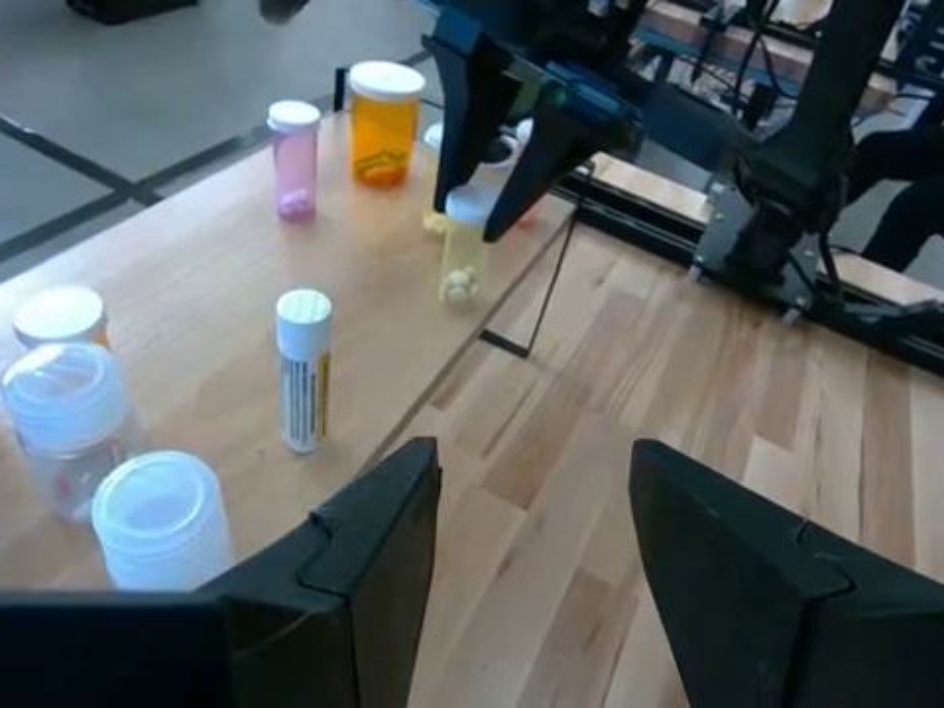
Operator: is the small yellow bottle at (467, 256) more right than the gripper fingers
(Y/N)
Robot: N
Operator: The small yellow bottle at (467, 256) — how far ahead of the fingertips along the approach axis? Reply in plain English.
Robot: The axial distance from the jaws to the small yellow bottle at (467, 256) is 0.266 meters.
